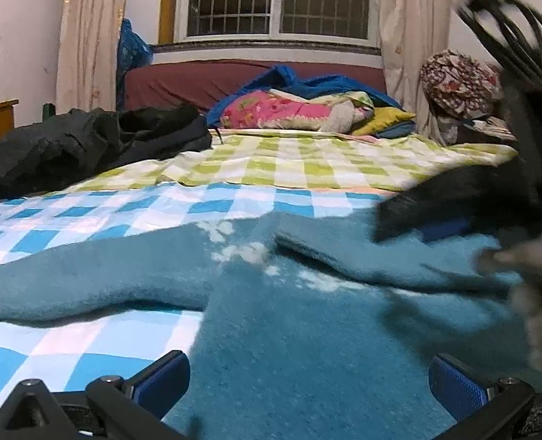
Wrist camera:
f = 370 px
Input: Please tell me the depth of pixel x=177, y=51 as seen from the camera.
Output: 2125 millimetres
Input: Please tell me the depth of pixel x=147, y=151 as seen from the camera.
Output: 833 millimetres
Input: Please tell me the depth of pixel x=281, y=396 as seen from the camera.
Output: 172 millimetres
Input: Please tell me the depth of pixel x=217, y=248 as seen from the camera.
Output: 333 millimetres
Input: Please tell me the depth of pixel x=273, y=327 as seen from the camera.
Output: 220 millimetres
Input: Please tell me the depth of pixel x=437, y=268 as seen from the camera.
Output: 292 millimetres
